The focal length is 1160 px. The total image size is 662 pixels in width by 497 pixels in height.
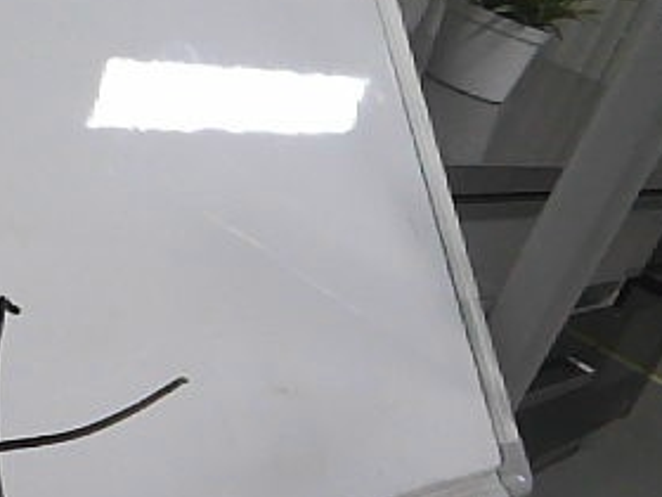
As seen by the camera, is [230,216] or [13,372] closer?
[13,372]

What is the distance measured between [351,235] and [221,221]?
3.79 inches

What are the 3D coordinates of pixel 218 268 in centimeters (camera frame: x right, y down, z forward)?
(-4.8, 0.8, 49.6)

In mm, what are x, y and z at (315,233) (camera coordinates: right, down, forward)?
(-7, -7, 559)

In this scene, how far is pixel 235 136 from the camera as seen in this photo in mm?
529

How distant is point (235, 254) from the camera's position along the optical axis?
507mm

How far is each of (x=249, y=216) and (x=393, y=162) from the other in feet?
0.43

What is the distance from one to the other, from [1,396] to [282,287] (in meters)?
0.17

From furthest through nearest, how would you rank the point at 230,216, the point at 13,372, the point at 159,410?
the point at 230,216
the point at 159,410
the point at 13,372

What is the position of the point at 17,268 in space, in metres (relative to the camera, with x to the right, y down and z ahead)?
(-0.112, 0.007, 0.408)

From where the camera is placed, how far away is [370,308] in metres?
0.58

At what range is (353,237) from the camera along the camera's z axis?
58.3 cm

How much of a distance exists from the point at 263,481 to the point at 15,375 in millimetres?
131

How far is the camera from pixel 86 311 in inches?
16.85

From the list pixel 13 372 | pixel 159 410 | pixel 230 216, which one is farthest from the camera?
pixel 230 216

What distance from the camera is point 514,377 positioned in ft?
2.15

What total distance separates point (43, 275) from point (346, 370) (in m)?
0.18

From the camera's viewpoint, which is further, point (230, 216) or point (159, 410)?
point (230, 216)

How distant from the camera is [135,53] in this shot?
0.49m

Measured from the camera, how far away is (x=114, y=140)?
0.47 metres

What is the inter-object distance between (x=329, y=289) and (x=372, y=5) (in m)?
0.18

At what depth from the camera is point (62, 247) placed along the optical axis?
42.8 cm
